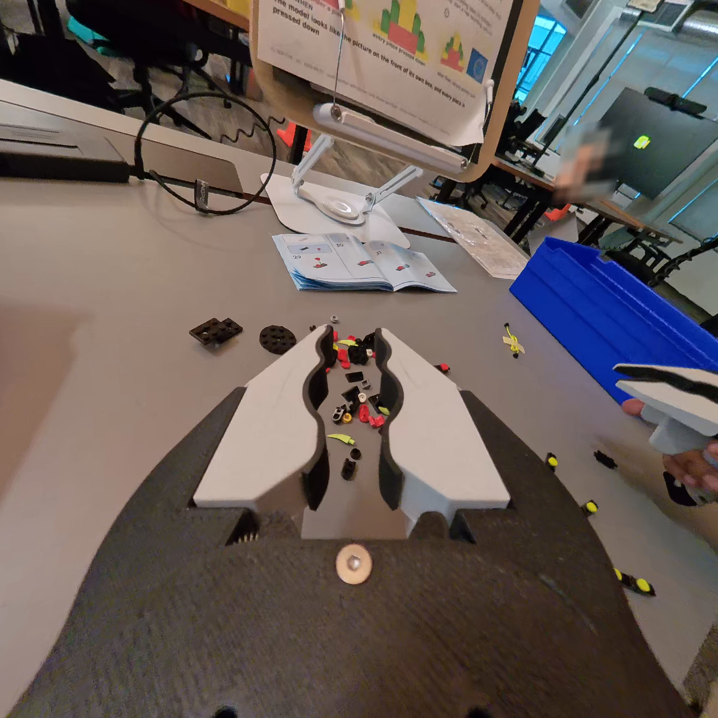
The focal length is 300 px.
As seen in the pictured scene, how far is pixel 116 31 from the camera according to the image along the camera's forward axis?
143.4 cm

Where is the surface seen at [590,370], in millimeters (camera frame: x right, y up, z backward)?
(356, -17, -463)

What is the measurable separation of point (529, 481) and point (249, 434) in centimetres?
6.8

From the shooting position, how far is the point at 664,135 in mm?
4284

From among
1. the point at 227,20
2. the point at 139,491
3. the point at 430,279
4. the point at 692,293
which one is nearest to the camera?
the point at 139,491

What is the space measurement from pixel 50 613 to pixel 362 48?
0.459 metres

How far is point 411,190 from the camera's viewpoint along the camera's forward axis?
2.592 meters

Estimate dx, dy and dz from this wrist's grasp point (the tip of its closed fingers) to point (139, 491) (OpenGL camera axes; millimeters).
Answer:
(-47, -43, 88)

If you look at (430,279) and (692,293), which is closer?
(430,279)

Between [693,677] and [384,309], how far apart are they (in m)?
0.387

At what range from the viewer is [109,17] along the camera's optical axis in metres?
1.382

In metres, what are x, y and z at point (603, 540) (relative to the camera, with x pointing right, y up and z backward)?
(0.214, -0.160, -0.264)

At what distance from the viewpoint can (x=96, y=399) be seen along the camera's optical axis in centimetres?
18.5

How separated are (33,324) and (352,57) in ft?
1.153

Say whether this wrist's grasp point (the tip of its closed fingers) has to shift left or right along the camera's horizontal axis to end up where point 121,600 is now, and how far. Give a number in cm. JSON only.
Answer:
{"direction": "left", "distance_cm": 3.9}

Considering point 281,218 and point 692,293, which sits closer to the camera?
point 281,218

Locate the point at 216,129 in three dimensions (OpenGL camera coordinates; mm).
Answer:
(-1099, 1767, -2320)

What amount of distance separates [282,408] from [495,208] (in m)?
5.142

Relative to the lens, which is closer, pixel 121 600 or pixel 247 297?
pixel 121 600

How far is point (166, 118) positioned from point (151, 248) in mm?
2633

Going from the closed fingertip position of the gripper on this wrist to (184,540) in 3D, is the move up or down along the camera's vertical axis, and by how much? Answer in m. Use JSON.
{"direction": "down", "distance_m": 0.049}

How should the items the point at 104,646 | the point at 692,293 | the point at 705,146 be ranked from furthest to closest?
the point at 692,293 > the point at 705,146 > the point at 104,646

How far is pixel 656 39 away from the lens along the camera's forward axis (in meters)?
4.990

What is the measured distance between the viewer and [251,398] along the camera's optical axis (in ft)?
0.298

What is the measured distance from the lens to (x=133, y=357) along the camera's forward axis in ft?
0.690

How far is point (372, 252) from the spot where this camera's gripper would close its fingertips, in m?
0.317

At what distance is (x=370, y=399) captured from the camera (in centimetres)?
26.2
